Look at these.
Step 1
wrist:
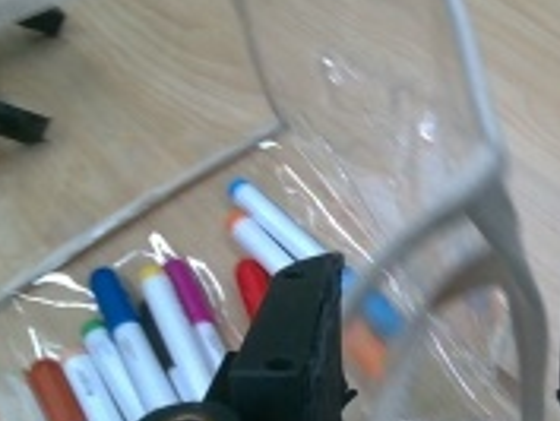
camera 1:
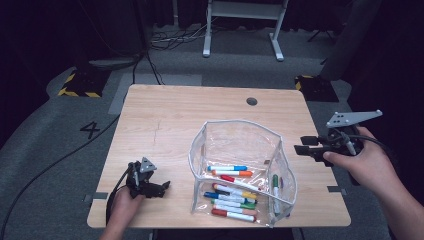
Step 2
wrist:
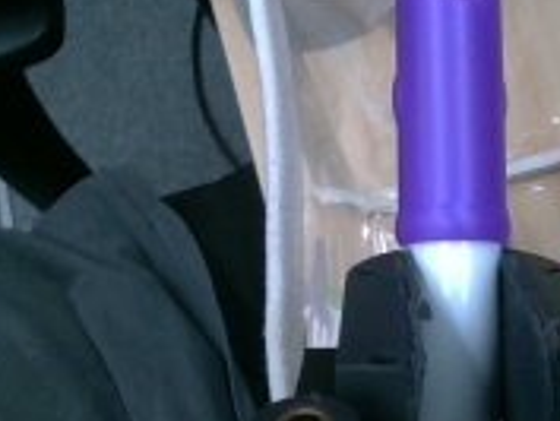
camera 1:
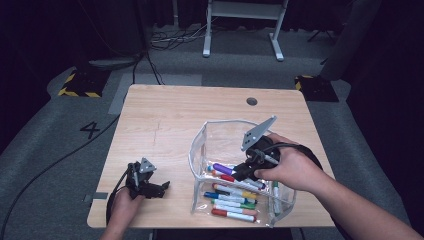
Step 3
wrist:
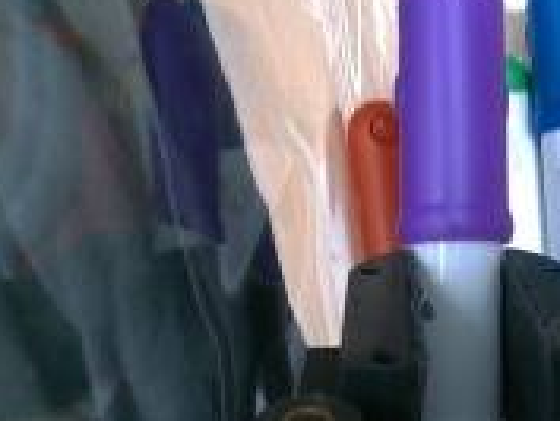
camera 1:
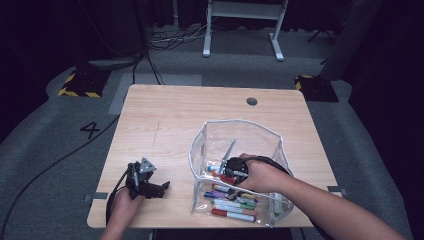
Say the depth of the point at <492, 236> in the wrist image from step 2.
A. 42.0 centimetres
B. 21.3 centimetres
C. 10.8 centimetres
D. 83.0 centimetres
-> C. 10.8 centimetres
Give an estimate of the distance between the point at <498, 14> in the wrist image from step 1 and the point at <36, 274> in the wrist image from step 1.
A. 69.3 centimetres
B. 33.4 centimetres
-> B. 33.4 centimetres
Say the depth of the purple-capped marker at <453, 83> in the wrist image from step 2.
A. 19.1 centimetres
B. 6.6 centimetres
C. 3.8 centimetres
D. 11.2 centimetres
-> D. 11.2 centimetres
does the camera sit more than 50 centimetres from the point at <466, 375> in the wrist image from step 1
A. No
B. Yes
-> A. No
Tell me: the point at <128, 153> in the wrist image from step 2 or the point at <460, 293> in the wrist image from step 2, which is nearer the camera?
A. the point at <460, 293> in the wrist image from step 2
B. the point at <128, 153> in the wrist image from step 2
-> A. the point at <460, 293> in the wrist image from step 2
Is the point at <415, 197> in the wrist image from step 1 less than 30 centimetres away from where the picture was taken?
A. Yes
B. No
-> B. No
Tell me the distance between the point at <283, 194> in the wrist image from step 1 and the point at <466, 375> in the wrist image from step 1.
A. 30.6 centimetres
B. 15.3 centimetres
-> B. 15.3 centimetres
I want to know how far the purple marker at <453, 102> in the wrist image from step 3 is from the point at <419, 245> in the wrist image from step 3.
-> 2.3 centimetres
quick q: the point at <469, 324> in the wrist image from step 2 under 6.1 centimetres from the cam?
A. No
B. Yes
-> A. No
